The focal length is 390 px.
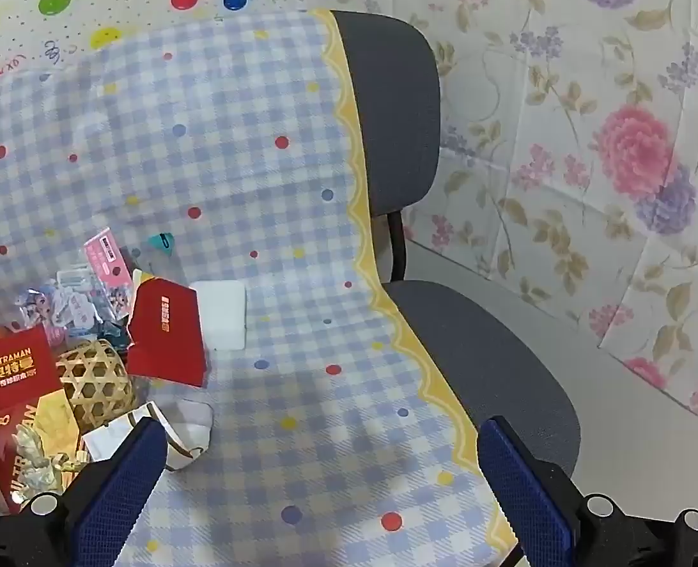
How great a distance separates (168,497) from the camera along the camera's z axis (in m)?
0.241

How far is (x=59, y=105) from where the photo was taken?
0.314 metres

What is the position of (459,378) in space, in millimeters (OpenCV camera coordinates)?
(109, 90, 367)

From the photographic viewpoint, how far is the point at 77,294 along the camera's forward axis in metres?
0.351

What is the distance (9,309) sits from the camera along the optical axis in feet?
1.208

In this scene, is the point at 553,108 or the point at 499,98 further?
the point at 499,98

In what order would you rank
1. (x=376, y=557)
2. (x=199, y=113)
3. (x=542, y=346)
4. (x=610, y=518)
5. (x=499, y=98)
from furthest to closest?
(x=542, y=346)
(x=499, y=98)
(x=199, y=113)
(x=376, y=557)
(x=610, y=518)

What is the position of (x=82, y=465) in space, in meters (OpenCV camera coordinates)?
(-0.192, 0.130, 0.215)

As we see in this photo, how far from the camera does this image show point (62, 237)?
361 mm

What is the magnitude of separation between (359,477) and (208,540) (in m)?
0.125

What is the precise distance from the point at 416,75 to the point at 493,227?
254 millimetres

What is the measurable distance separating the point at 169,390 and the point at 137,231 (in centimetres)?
19.6

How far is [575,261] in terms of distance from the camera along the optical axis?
482 mm

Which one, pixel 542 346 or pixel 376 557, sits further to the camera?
pixel 542 346

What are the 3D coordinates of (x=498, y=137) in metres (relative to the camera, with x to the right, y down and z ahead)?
(0.214, -0.208, 0.506)

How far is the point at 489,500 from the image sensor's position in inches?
10.15

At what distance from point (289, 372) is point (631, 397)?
495 millimetres

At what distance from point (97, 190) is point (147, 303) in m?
0.151

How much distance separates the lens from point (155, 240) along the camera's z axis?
42.3cm

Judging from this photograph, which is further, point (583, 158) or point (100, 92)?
point (583, 158)

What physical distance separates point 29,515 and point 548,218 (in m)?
0.577

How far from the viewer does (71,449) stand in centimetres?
21.7

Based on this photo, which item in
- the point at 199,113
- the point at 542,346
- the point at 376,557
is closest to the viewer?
the point at 376,557
